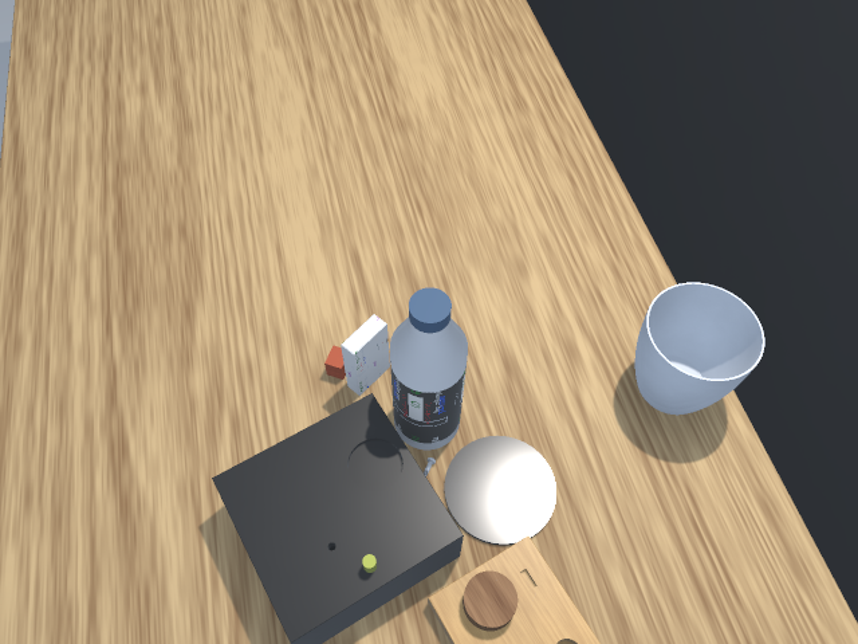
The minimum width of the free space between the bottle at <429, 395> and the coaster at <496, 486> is 1.3 centimetres.
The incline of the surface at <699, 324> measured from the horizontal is 80 degrees.
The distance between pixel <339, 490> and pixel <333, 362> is 14.0 centimetres.
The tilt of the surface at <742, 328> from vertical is 3 degrees.
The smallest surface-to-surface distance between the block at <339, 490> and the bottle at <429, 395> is 1.1 centimetres.
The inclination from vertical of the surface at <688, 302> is 4 degrees.
